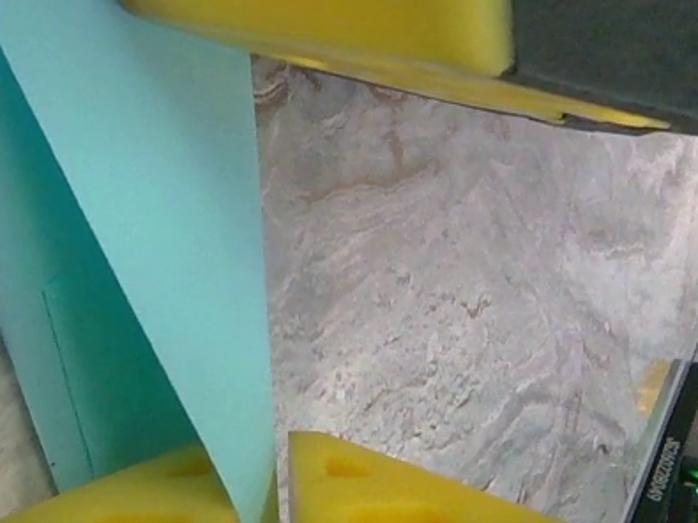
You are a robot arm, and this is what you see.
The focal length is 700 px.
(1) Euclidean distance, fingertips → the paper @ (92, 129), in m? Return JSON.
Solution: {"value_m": 0.051}
